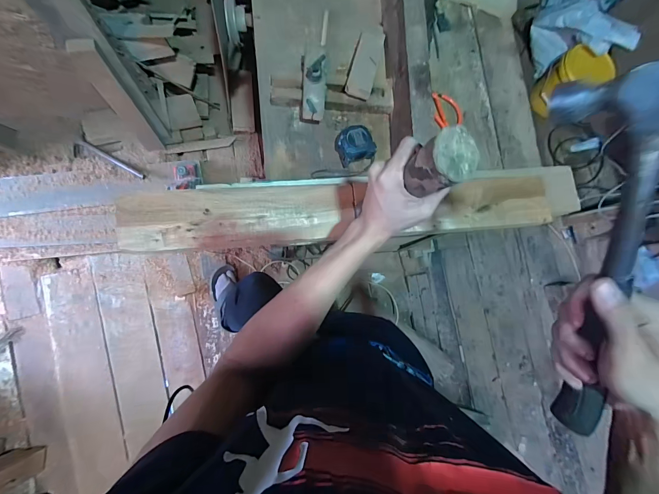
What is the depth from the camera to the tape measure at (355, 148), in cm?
61.4
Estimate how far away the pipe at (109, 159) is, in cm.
120.9
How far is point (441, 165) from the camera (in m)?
0.277
